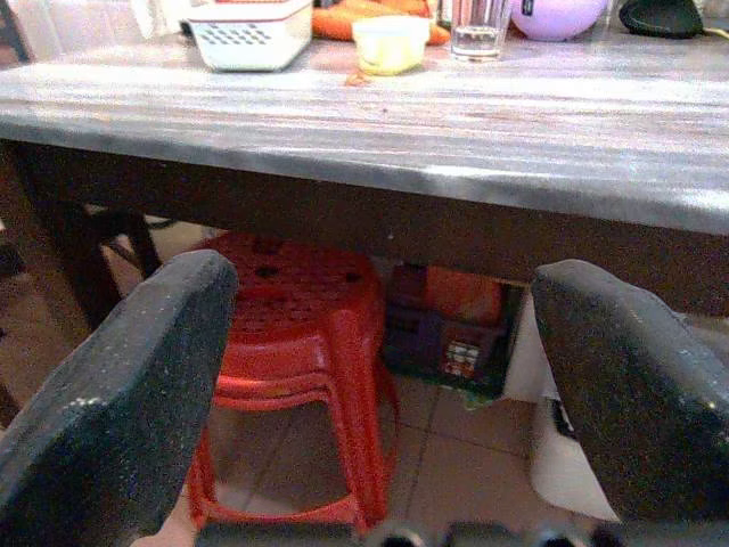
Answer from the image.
Depth to the point at <556, 150>, please. Report lengths in meters. 0.291 meters
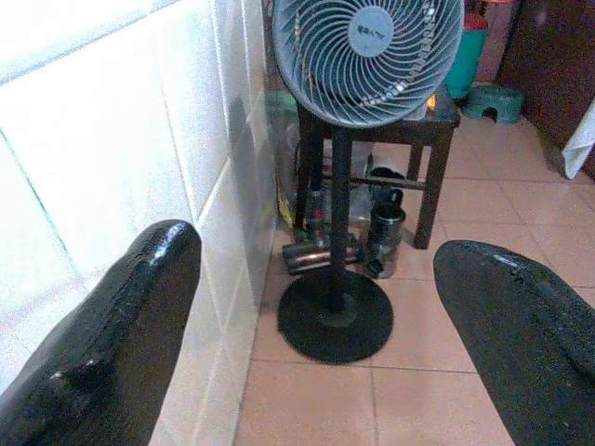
Depth to the point at <59, 210>, please. Report lengths in meters. 0.229 meters
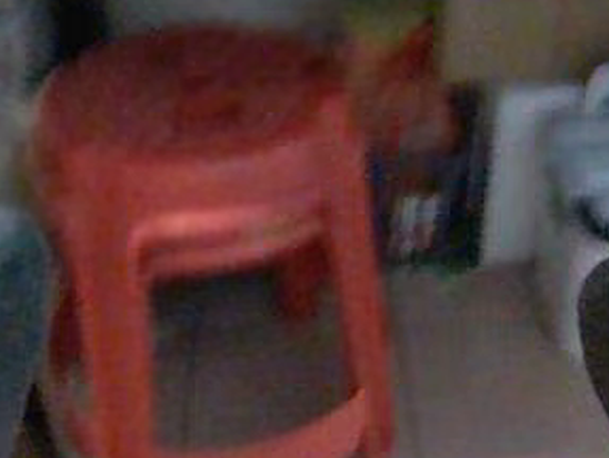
Depth to the point at <366, 297>, please. Report lengths in meters. 0.840 meters
